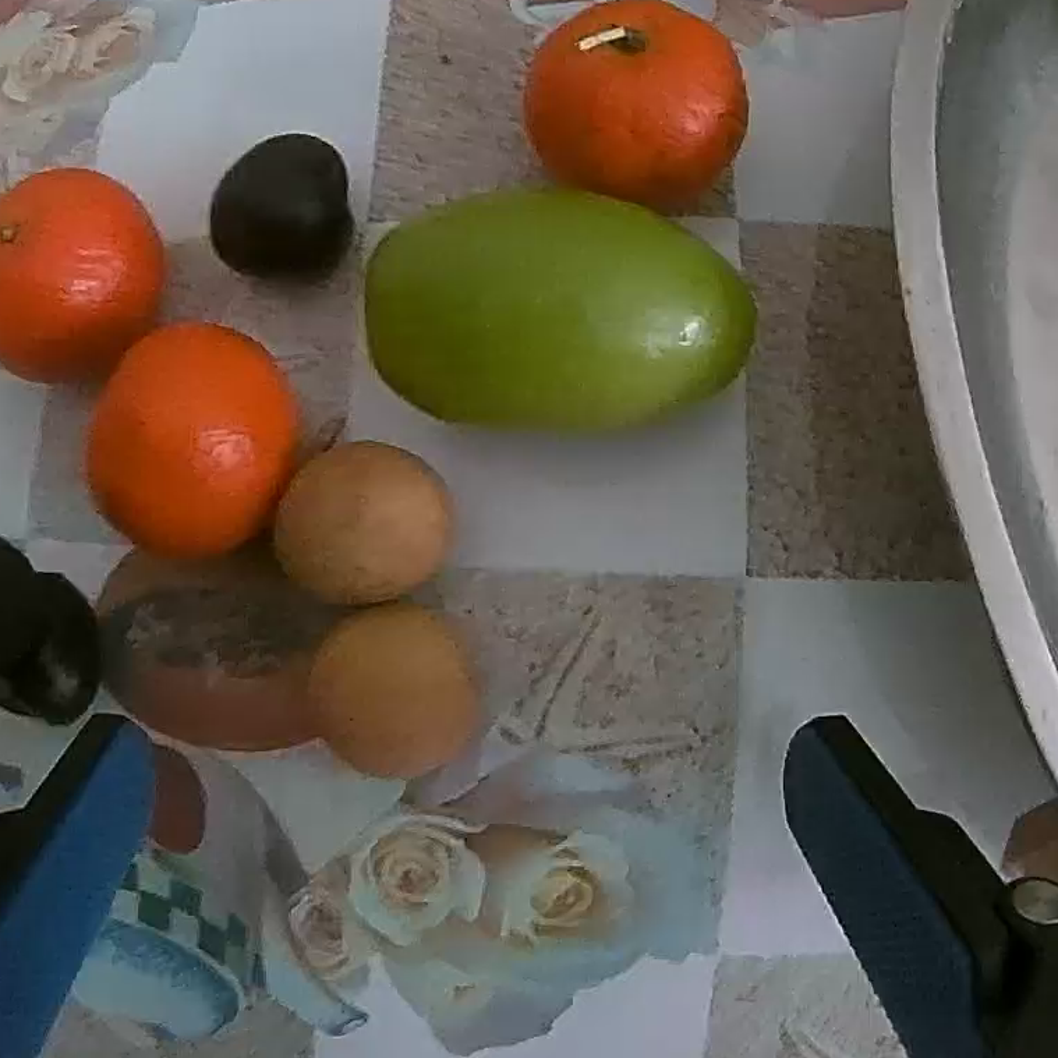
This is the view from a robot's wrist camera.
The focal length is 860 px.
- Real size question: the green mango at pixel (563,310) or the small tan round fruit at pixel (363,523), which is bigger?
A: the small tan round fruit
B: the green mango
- B
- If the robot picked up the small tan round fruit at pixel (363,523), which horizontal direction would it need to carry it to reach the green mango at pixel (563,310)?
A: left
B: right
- B
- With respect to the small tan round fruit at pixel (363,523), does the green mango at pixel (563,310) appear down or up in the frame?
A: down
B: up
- B
